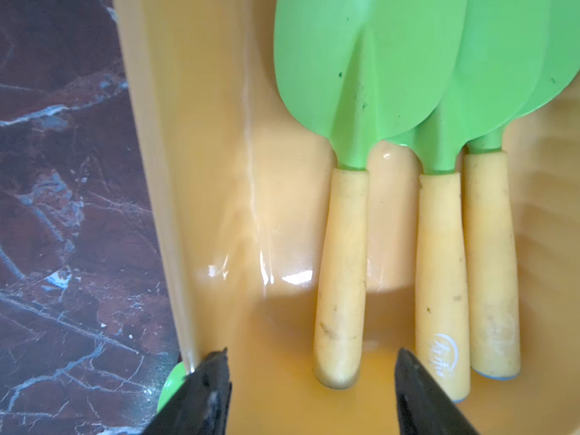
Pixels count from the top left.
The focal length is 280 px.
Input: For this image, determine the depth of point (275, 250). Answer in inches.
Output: Approximately 6.0 inches
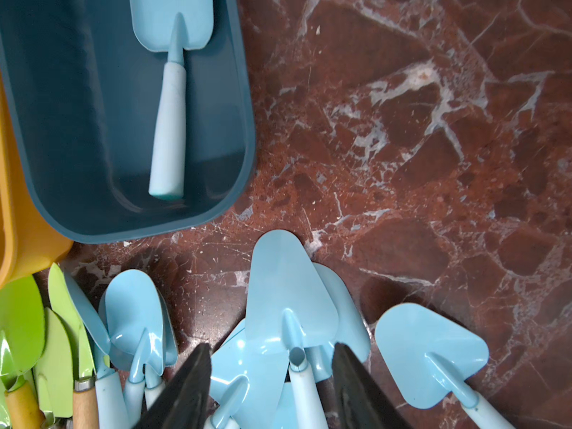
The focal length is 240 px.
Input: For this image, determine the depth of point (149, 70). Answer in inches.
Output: Approximately 8.2 inches
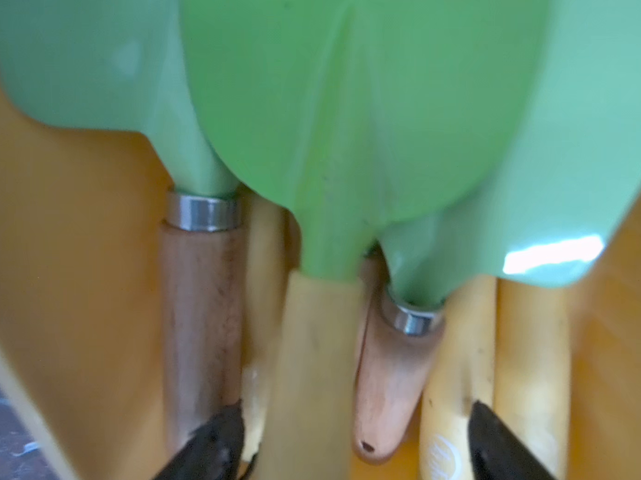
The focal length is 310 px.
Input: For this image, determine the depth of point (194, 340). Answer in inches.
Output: Approximately 3.3 inches
